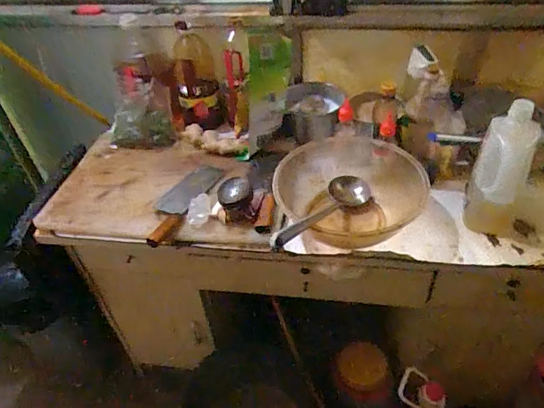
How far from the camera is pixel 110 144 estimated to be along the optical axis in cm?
112.7

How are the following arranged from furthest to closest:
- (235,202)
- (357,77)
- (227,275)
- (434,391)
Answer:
(357,77) → (434,391) → (227,275) → (235,202)

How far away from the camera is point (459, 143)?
0.915m

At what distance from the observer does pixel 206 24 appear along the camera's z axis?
3.452 feet

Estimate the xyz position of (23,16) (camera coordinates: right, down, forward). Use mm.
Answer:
(-670, -505, 1141)

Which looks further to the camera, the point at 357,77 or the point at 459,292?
the point at 357,77

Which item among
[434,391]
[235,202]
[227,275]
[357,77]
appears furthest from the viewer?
[357,77]

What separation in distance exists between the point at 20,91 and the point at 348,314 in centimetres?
118.3

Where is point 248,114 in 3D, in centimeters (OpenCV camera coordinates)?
(-6.1, -23.2, 109.3)

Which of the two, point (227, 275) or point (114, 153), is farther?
point (114, 153)

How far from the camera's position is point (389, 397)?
1145 mm

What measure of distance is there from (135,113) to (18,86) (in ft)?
1.451

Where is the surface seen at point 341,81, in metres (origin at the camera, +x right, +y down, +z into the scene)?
(0.200, -0.351, 1.211)

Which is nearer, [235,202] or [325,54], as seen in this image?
[235,202]

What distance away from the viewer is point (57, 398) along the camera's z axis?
1450mm

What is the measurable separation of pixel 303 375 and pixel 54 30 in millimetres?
1188

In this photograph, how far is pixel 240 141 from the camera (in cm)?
107.1

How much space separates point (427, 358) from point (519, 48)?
0.814m

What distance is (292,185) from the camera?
92.1 cm

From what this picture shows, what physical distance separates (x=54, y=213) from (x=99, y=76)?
435mm

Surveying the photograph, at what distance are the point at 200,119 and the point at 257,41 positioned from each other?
25.9 centimetres

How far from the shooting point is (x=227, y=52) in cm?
108.8

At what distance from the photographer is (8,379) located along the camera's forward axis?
146.2 cm
